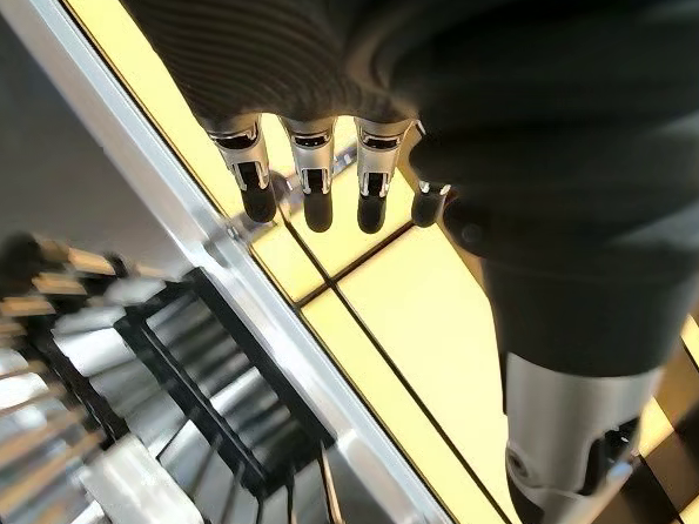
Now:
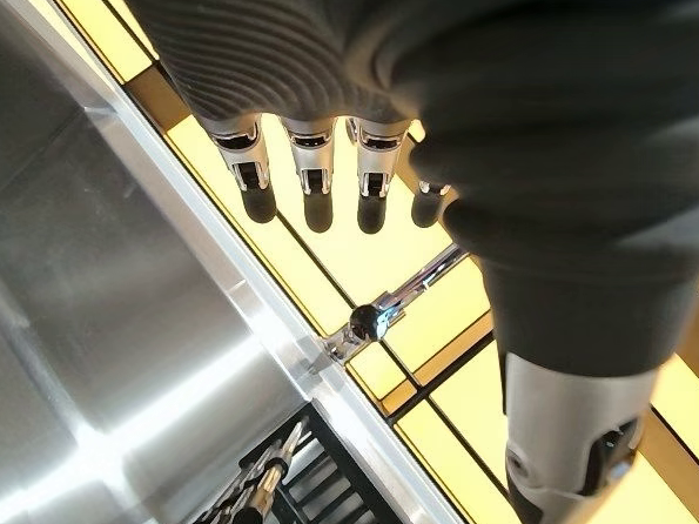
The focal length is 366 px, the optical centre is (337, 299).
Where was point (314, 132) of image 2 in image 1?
on the gripper
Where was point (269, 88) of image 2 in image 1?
on the gripper
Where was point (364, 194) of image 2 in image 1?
on the gripper
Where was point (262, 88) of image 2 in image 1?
on the gripper
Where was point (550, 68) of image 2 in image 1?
on the gripper
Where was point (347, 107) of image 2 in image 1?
on the gripper
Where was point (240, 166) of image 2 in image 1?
on the gripper
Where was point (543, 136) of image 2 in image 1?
on the gripper
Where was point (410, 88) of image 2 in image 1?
on the gripper
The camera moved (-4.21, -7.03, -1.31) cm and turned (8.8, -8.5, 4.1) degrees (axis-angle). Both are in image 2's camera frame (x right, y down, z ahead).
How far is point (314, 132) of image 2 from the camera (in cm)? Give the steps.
Match in image 1: it moves with the camera, so can't triangulate
Depth ≈ 12.6 cm
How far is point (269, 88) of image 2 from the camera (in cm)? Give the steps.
Match in image 1: it moves with the camera, so can't triangulate
Depth ≈ 8.7 cm
